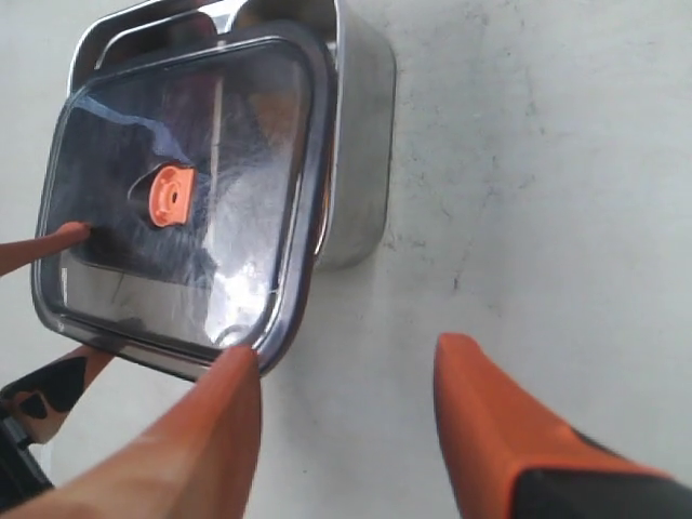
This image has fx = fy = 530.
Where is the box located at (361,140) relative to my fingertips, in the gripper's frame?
0.8 cm right, 2.9 cm up, 14.7 cm forward

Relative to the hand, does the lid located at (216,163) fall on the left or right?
Left!

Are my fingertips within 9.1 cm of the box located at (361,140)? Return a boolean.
False

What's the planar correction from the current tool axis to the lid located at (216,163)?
5.6 cm left, 2.2 cm up

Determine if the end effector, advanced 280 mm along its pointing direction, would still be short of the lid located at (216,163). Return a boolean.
False

